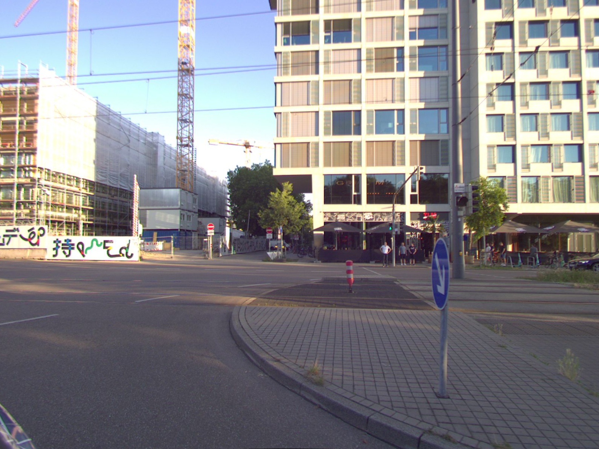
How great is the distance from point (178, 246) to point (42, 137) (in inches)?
802

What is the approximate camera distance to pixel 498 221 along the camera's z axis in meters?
27.6

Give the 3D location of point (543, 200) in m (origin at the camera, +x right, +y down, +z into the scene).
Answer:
(21.82, -2.07, 34.01)

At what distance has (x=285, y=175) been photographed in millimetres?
37523

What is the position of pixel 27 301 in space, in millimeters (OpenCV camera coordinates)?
(-6442, 1785, 8684)

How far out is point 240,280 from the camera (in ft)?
46.8

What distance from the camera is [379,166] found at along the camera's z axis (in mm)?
37185

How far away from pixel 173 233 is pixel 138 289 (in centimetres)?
4211

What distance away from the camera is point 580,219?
3585 cm

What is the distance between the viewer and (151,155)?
71.1 metres

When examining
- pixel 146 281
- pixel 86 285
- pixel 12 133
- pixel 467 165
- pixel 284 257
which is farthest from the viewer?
pixel 12 133

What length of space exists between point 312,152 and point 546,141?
21.2 meters

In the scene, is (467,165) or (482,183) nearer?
(482,183)

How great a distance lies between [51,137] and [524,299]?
51.9 m

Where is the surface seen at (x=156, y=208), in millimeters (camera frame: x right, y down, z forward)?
(-19881, -2134, 51415)

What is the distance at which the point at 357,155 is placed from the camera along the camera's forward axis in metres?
37.2

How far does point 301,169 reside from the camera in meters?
37.5

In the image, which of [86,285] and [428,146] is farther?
[428,146]

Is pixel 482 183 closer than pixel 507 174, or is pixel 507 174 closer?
pixel 482 183

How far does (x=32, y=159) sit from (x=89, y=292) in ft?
146

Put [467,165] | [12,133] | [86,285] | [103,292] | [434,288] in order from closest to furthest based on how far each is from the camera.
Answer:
[103,292]
[434,288]
[86,285]
[467,165]
[12,133]

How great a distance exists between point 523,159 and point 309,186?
71.1ft

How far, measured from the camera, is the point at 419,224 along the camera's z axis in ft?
121
